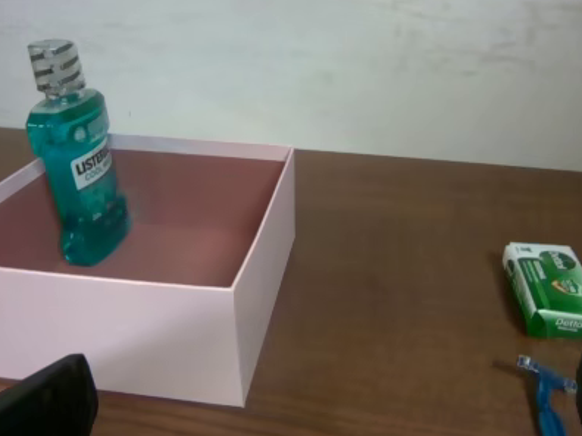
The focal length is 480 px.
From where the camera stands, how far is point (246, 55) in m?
0.59

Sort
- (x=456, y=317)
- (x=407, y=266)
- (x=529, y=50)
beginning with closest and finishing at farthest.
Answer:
(x=456, y=317)
(x=407, y=266)
(x=529, y=50)

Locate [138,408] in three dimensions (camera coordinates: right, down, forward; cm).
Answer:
(-9.1, 11.4, 29.5)

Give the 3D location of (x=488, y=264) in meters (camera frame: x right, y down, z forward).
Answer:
(0.175, 0.042, 0.411)

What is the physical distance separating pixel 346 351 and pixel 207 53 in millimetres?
425

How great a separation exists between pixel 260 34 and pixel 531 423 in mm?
488

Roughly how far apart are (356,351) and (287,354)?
1.88 inches

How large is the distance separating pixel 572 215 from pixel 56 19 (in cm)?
65.9

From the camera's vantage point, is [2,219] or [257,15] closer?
[2,219]

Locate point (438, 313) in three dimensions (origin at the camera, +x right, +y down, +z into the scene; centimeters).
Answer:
(11.4, 7.3, 36.0)

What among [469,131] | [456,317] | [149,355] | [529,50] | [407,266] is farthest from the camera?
[469,131]

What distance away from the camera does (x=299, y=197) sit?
52.2 cm

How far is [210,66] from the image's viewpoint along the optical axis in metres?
0.61

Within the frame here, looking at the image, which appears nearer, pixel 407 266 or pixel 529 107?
pixel 407 266

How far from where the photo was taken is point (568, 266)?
14.19 inches

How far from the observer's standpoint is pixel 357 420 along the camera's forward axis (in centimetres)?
28.3

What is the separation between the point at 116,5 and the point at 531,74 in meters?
0.51

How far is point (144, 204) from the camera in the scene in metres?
0.46

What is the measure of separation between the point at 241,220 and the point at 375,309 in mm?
150

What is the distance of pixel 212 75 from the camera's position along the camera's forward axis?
61.2 cm

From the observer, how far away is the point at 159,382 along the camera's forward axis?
0.29 metres

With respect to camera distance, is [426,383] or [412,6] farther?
[412,6]

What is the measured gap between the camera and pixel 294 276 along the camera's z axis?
40.4 centimetres
